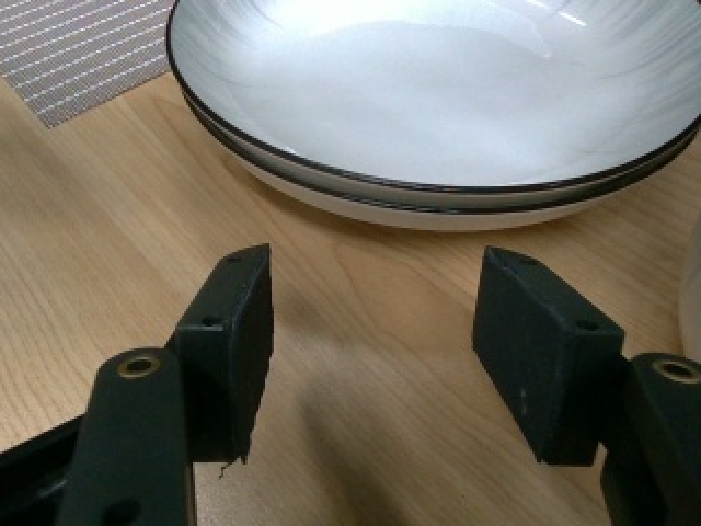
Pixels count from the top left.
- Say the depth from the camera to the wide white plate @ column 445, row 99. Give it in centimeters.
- Roughly 18.3 centimeters.
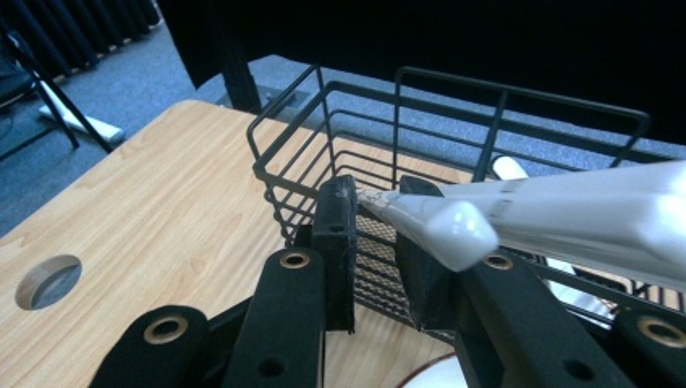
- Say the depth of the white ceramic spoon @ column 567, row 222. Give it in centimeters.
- Roughly 6.0 centimeters.
